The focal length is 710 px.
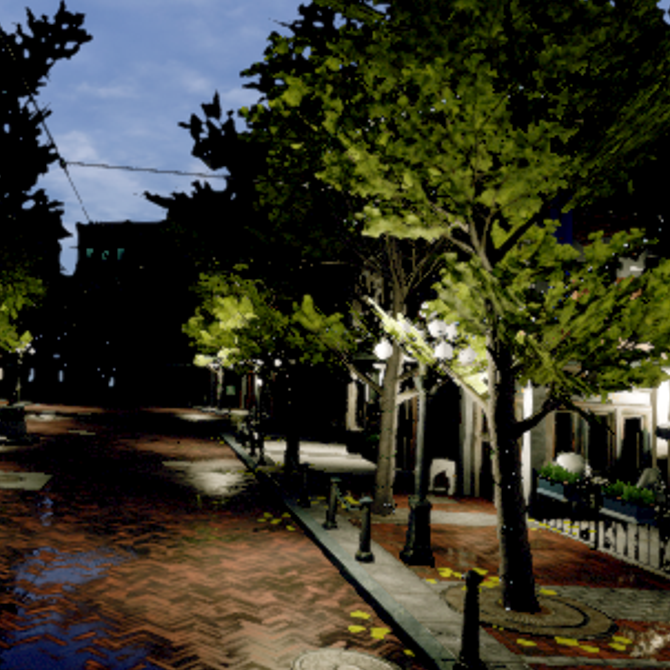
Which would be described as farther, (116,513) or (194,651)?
(116,513)

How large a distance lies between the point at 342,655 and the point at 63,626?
2.77 meters

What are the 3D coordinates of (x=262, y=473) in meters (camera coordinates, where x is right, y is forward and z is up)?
(-1.90, 18.05, -3.49)

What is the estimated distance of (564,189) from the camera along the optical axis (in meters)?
8.22

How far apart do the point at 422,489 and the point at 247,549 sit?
2.77m

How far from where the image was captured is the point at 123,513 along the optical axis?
12399 mm

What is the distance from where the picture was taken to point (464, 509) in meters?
15.7

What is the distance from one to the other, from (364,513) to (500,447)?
2.46 m

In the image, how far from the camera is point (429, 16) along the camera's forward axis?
7463 millimetres

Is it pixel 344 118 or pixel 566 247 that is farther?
pixel 566 247

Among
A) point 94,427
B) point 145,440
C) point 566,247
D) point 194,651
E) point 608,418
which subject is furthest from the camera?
point 94,427

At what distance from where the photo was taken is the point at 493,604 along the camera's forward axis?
8801 mm

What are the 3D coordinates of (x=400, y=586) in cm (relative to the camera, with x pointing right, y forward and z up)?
(75, 915, -310)

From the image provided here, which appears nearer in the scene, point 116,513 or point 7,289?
point 116,513

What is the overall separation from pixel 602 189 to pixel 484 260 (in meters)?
1.77

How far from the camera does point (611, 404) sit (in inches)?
619

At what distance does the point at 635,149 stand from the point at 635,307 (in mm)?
2155

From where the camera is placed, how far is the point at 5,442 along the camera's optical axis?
2030cm

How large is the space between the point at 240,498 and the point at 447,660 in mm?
8816

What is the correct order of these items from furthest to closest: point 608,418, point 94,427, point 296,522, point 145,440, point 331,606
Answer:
1. point 94,427
2. point 145,440
3. point 608,418
4. point 296,522
5. point 331,606

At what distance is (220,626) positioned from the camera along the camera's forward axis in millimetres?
7410

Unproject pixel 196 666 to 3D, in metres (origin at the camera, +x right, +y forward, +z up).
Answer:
(-1.27, 6.35, -2.96)

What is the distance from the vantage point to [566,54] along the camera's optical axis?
23.6 feet
